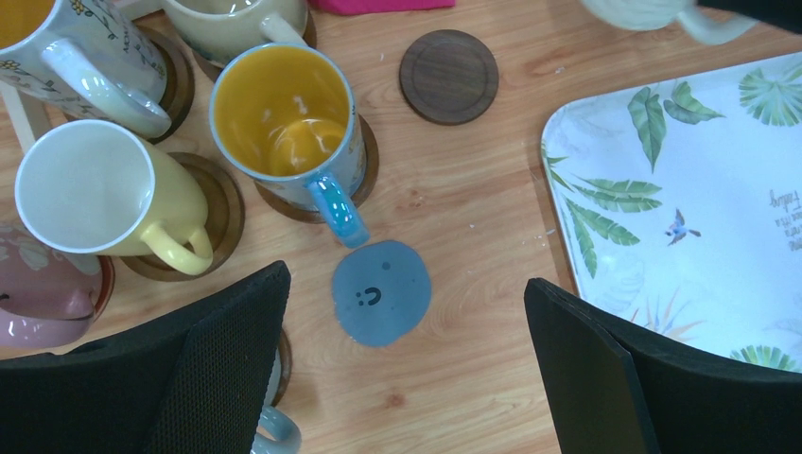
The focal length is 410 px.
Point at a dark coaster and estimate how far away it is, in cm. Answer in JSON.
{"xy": [449, 70], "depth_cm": 36.8}
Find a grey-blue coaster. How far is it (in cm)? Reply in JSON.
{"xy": [382, 283], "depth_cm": 34.8}
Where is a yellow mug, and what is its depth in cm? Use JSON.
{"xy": [110, 199], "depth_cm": 30.2}
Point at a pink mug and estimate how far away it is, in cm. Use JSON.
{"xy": [57, 284], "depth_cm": 28.2}
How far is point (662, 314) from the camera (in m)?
0.351
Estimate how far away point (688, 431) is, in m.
0.062
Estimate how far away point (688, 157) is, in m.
0.367
